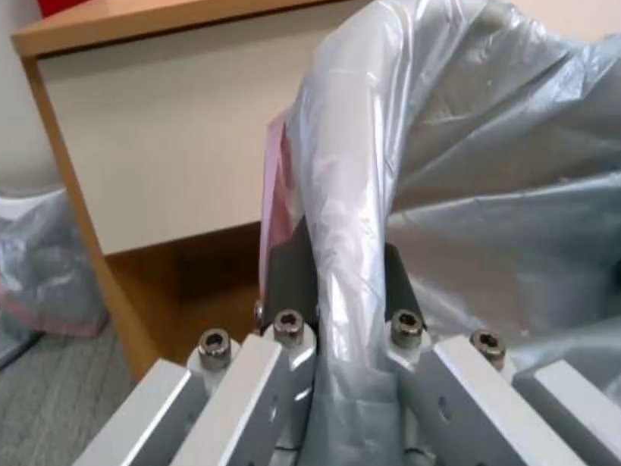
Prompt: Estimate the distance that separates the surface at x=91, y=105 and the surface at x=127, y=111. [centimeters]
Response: 2.8cm

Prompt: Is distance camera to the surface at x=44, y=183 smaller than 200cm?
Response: yes

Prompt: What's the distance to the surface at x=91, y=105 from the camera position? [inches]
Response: 11.8in

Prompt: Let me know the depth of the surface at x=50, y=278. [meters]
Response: 0.622m

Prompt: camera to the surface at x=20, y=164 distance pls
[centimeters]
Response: 84.0cm

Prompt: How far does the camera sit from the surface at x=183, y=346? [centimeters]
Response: 56.2cm

